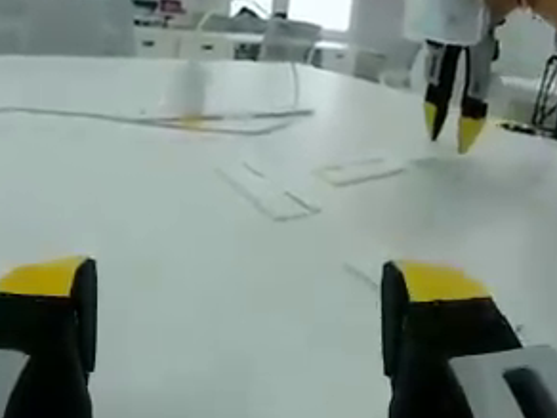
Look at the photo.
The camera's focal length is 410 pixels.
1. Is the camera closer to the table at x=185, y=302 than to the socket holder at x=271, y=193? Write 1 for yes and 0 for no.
1
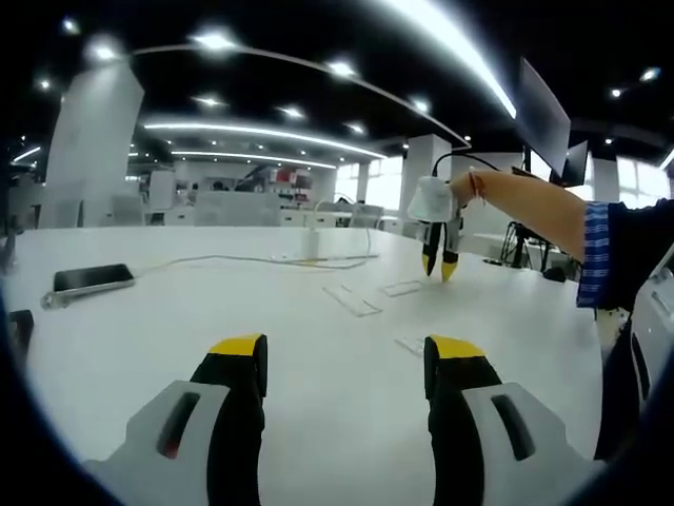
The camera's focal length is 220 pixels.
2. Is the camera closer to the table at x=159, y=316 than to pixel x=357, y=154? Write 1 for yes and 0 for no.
1
